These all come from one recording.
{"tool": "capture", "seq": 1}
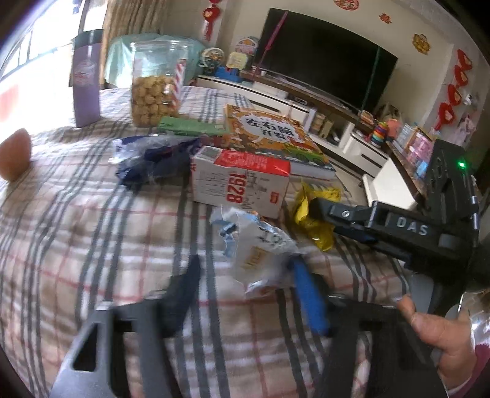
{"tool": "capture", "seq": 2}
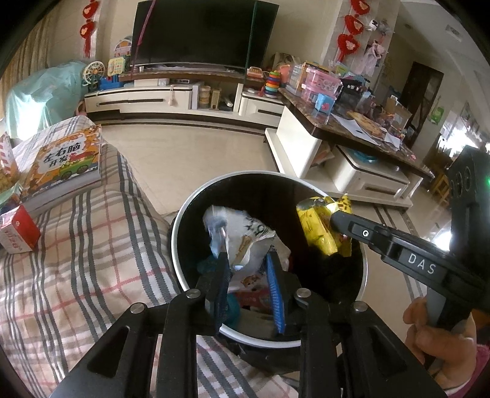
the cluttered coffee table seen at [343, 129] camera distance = 73.6 centimetres
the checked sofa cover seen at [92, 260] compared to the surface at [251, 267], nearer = the surface at [251, 267]
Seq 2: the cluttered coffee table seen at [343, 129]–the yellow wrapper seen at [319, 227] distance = 79.9 centimetres
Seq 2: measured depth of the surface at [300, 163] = 96.2 centimetres
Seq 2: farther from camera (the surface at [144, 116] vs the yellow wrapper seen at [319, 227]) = the surface at [144, 116]
